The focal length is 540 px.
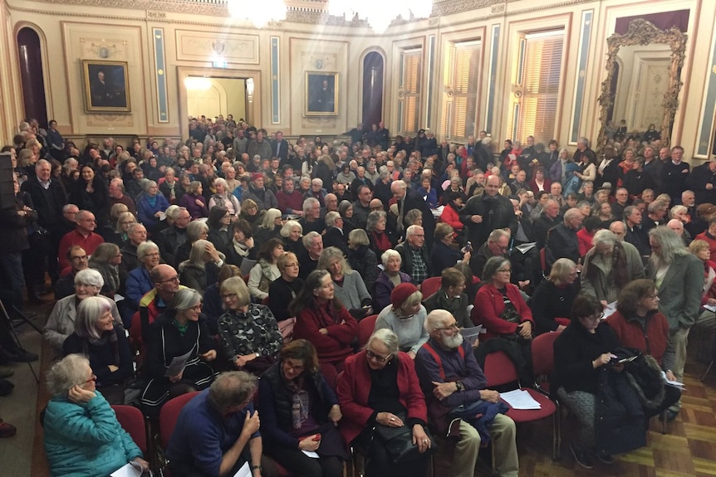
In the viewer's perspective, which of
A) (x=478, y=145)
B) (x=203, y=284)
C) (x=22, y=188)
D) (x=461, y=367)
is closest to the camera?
(x=461, y=367)

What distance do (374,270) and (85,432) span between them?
122 inches

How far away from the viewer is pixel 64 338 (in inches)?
149

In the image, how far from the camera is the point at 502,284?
450cm

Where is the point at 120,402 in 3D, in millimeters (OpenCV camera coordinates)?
(-1546, 1068, 3537)

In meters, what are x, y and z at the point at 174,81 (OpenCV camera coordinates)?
(-5.14, -4.39, 15.21)

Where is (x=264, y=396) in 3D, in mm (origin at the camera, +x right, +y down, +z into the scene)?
(-558, 942, 3250)

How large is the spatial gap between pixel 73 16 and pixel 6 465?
13.2 m

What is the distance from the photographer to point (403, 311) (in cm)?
403

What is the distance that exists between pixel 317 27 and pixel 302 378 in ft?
49.4

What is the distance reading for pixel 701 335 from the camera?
5.66 meters

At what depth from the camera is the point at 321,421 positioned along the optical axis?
340 centimetres

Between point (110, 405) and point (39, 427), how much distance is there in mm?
1335

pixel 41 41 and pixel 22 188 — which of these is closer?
pixel 22 188

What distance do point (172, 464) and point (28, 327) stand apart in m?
3.92

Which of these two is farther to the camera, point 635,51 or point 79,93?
point 79,93

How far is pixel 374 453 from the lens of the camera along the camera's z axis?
3.32m

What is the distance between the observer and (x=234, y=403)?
113 inches

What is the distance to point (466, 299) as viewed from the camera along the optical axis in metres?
4.49

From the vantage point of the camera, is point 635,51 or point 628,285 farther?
point 635,51

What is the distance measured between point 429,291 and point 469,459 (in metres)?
1.83

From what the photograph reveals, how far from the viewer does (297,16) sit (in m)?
16.1

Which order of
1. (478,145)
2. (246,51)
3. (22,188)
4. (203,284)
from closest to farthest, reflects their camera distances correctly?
(203,284), (22,188), (478,145), (246,51)
